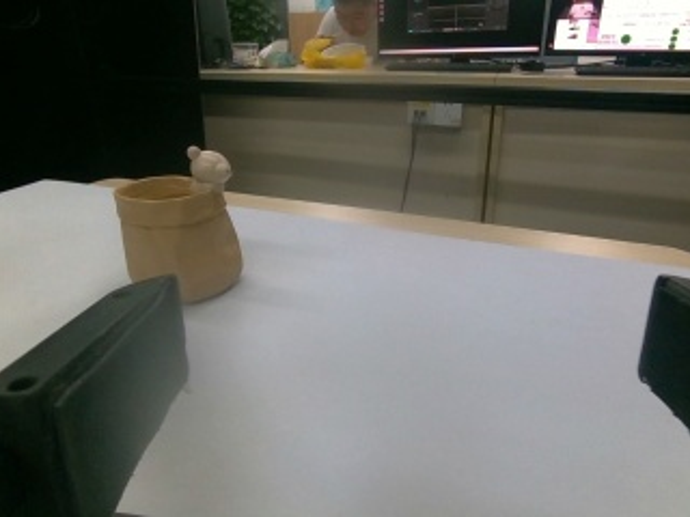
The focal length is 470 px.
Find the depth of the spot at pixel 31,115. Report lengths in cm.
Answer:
110.8 cm
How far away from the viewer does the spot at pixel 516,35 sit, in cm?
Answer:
162.4 cm
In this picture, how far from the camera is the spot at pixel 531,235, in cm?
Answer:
49.6 cm
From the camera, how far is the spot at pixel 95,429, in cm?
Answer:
6.4 cm
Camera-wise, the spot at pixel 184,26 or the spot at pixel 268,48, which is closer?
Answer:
the spot at pixel 184,26
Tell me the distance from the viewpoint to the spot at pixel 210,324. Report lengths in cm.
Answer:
32.1 cm
